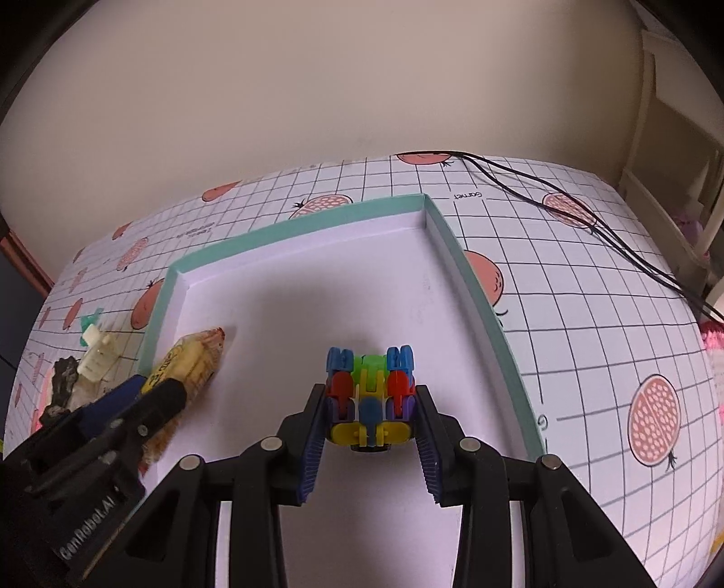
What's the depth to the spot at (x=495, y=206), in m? 0.226
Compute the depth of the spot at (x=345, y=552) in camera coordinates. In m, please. 0.101
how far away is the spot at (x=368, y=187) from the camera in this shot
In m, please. 0.267
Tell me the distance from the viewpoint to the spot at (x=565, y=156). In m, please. 0.288
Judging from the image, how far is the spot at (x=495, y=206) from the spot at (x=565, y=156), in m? 0.238
